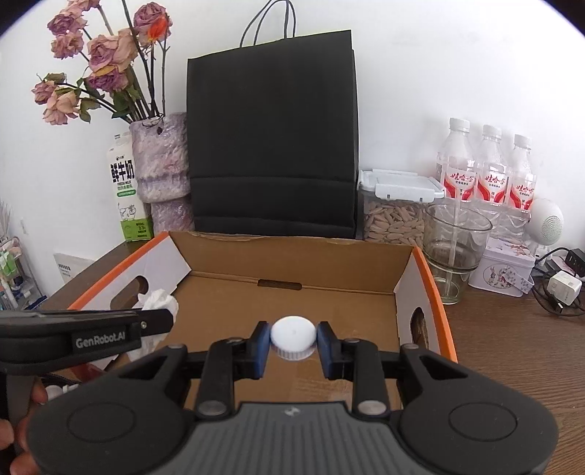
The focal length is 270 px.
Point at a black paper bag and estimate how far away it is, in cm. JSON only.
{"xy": [272, 139], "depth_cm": 33.1}
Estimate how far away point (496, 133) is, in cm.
29.2
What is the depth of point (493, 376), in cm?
19.5
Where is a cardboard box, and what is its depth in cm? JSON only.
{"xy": [293, 256], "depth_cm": 32.4}
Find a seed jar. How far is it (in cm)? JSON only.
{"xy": [395, 216], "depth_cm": 33.2}
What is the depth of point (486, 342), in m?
0.236
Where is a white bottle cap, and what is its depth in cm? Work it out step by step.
Pixel: (293, 335)
Edge pixels: (293, 315), (293, 361)
Size in the image = 361 - 315 = 46 px
Physical size ≈ 2.2 cm
Distance from the camera = focal length × physical size / size in the image = 270 × 2.2 / 46 = 12.9 cm
